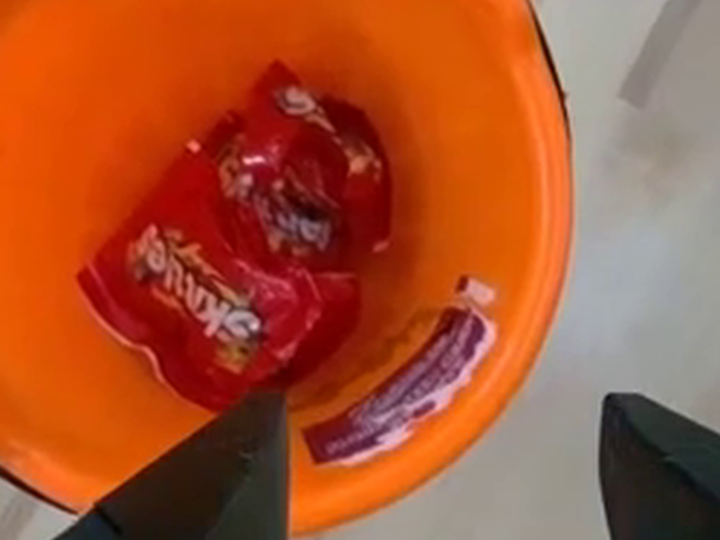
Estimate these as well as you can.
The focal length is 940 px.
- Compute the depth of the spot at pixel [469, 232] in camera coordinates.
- Looks like 277 mm.
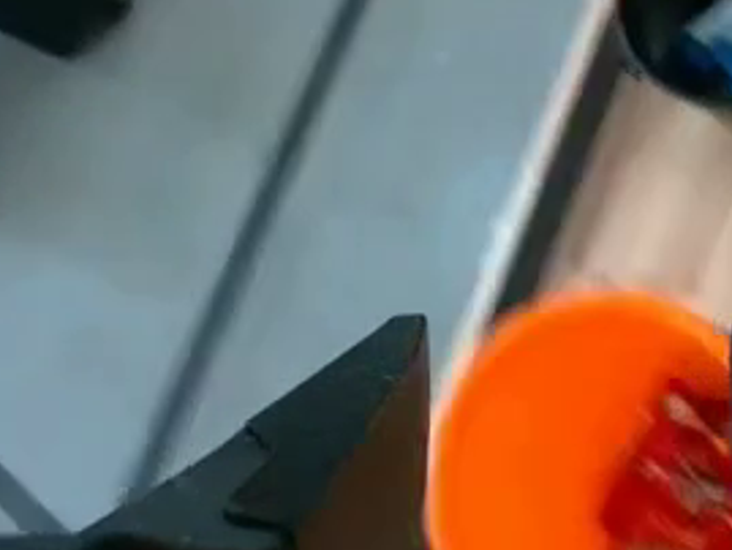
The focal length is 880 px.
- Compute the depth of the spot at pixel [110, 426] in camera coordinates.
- Looks like 2048 mm.
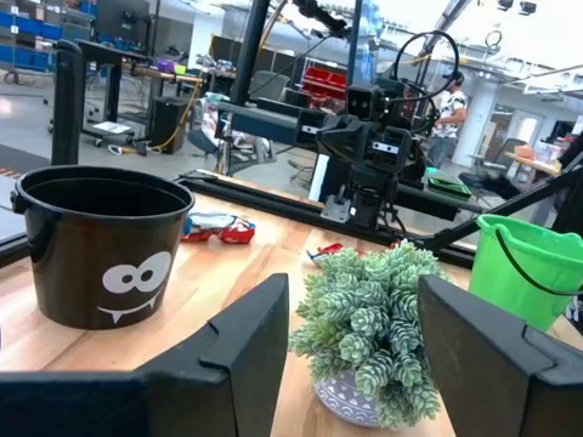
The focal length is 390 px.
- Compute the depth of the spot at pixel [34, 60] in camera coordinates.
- Looks like 4888 mm.
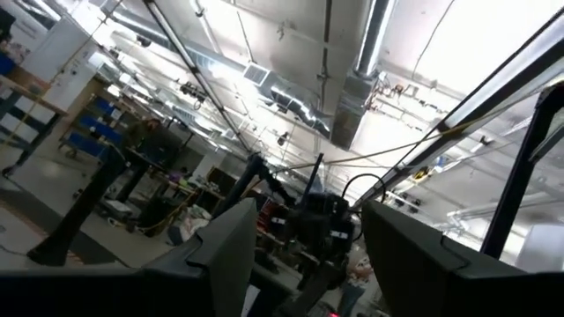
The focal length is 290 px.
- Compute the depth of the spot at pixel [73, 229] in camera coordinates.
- Looks like 2384 mm.
